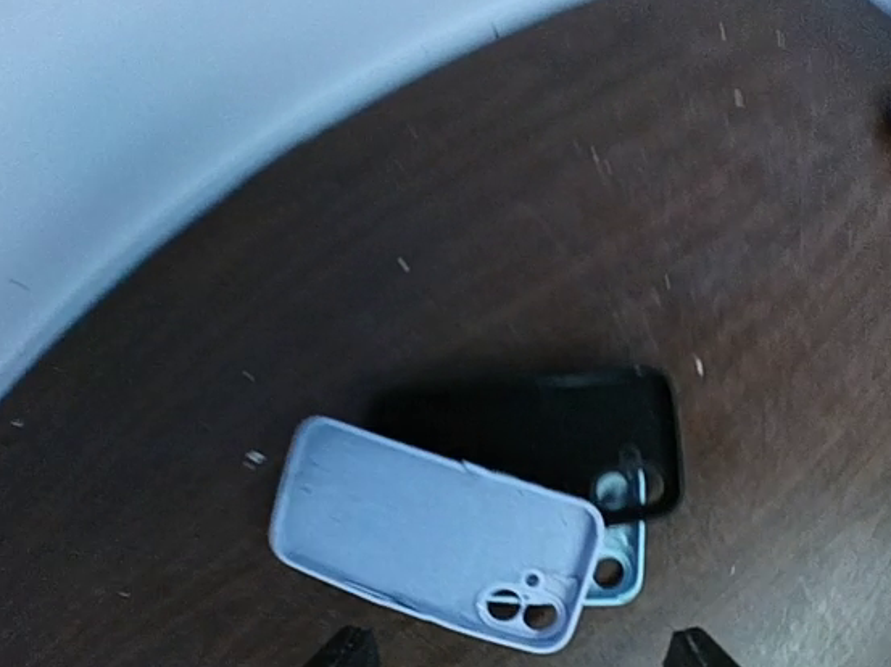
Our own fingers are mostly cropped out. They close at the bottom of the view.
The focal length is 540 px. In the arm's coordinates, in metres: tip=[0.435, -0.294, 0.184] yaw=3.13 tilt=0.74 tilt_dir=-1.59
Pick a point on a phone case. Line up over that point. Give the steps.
Phone case: at (464, 546)
Spot straight below the gripper: (520, 595)
Offset right in the image: about -0.025 m
Offset up in the image: about 0.023 m
Image right, in the arm's axes = (cos(yaw), sin(yaw)) = (cos(3.13), sin(3.13)) = (-1.000, 0.012)
Image up, in the arm's axes = (-sin(yaw), cos(yaw)) = (-0.012, -1.000)
Move = offset right * image right + offset up * image up = -0.025 * (-1.000, 0.012) + 0.023 * (-0.012, -1.000) = (0.025, -0.023) m
Goal = tip + move = (0.435, -0.294) + (0.025, -0.023) = (0.460, -0.317) m
Length of the move = sqrt(0.025^2 + (-0.023)^2) = 0.034 m
Lined up already (within 0.02 m)? 0.034 >= 0.02, so no
